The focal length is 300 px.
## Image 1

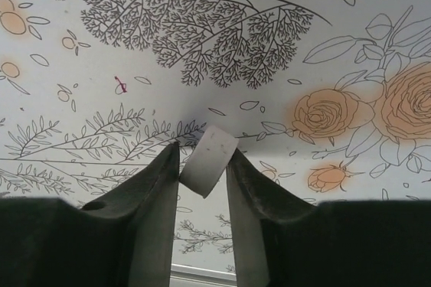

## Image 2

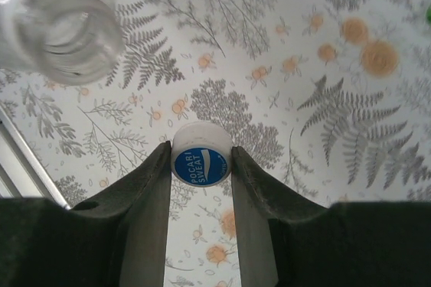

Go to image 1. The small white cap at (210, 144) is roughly 1.5 cm across.
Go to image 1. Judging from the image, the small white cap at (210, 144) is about 3.0 cm long.
